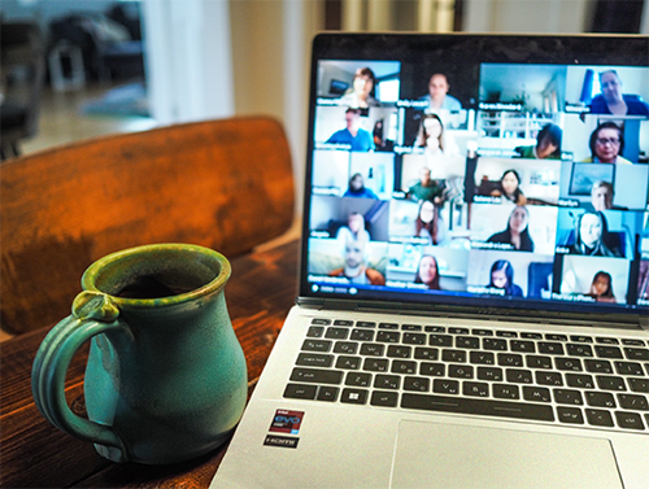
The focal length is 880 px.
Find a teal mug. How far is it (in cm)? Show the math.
Position in the image: (148, 356)
Edge pixels: (122, 459), (177, 244)
Size in the image = √((177 - 122)² + (459 - 244)²) = 222 px
True size ≈ 11.7 cm
Distance from the camera = focal length × true size / size in the image = 880 × 11.7 / 222 = 46.4 cm
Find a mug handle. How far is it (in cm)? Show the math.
Position in the image: (59, 362)
Edge pixels: (65, 431), (85, 291)
Size in the image = √((85 - 65)² + (431 - 291)²) = 141 px
True size ≈ 6.9 cm
Distance from the camera = focal length × true size / size in the image = 880 × 6.9 / 141 = 43.1 cm
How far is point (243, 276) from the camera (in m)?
0.733
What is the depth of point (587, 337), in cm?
56.7
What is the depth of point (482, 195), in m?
0.600
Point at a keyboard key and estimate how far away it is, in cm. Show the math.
Position in the image: (477, 406)
Edge pixels: (401, 400), (553, 414)
Size in the image = √((553 - 401)² + (414 - 400)²) = 153 px
True size ≈ 8.8 cm
Distance from the camera = focal length × true size / size in the image = 880 × 8.8 / 153 = 50.6 cm
